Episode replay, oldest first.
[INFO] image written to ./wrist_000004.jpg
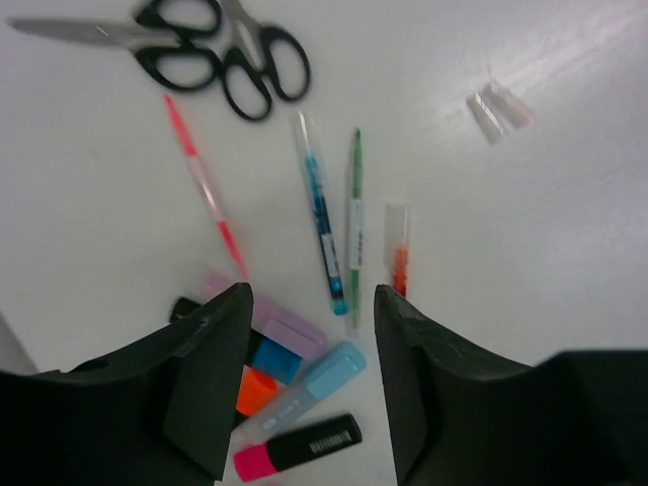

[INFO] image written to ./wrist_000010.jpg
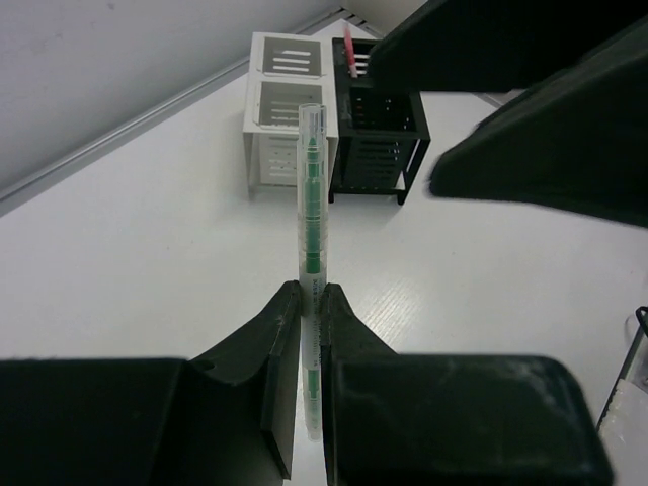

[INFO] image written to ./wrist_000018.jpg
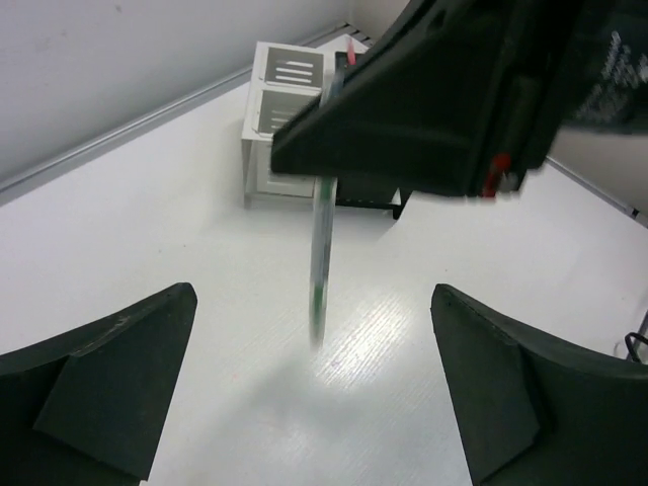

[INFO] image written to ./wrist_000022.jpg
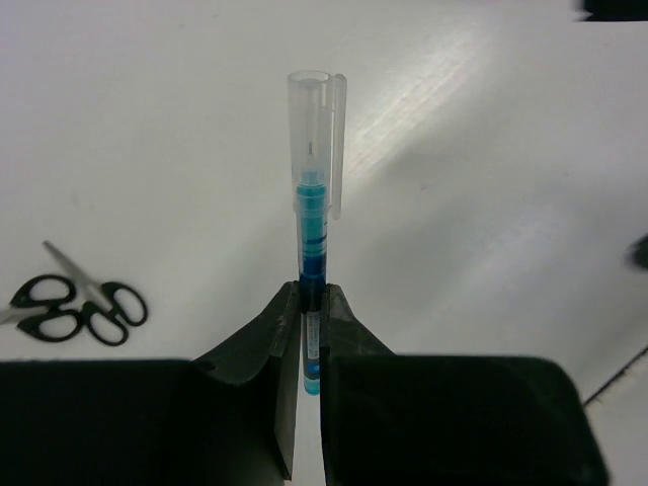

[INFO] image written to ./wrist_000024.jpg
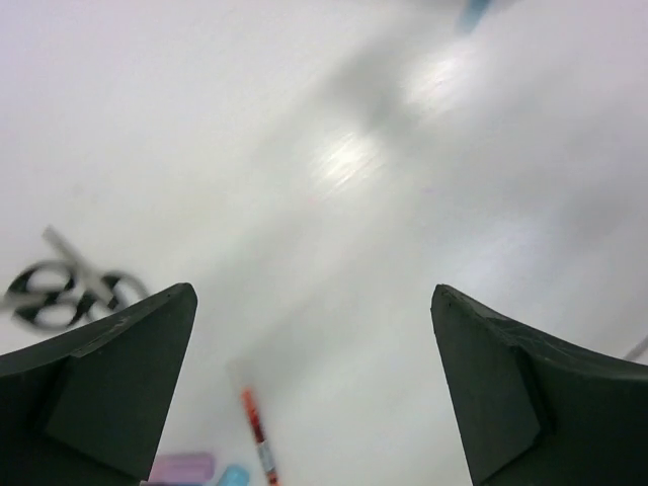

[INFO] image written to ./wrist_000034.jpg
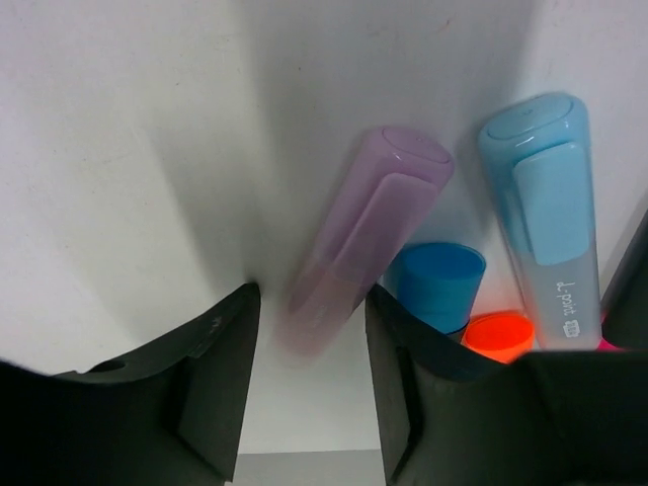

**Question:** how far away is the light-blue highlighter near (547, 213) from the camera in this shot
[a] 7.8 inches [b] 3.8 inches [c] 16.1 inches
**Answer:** [b]

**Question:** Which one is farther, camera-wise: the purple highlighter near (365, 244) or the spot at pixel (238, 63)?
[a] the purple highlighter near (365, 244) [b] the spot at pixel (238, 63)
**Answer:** [a]

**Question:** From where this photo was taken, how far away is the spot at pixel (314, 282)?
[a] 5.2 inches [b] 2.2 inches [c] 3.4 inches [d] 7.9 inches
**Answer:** [a]

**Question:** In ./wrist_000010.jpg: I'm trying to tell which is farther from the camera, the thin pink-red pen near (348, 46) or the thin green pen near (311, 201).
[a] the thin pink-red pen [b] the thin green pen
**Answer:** [a]

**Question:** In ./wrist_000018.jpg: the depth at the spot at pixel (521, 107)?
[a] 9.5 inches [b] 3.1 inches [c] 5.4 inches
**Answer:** [c]

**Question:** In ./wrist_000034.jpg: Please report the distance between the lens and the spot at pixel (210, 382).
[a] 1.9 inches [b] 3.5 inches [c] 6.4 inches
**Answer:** [b]

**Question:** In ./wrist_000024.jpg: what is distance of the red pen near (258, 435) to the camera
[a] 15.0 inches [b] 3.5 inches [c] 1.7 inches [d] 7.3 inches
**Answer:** [a]

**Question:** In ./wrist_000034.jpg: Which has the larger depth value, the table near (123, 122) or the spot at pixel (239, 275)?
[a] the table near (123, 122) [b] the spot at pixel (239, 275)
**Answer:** [b]

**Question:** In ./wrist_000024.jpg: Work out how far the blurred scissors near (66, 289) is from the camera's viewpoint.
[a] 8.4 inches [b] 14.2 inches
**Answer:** [b]

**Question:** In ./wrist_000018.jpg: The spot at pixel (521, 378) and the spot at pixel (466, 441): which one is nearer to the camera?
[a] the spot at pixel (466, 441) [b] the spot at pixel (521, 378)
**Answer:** [b]

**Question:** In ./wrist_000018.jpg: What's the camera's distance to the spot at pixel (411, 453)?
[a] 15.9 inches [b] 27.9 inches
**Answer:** [a]

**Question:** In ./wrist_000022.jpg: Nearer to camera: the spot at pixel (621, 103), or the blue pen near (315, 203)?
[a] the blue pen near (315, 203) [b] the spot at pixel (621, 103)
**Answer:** [a]

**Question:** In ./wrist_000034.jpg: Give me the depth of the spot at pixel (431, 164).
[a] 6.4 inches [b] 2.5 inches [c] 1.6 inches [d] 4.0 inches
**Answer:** [d]

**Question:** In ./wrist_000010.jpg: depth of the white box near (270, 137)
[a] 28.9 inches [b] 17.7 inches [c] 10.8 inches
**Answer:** [b]

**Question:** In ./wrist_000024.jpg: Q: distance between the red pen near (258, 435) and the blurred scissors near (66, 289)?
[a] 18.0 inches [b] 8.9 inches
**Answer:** [b]

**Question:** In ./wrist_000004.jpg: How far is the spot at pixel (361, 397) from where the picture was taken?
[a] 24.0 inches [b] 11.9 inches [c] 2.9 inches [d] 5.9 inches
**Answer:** [b]

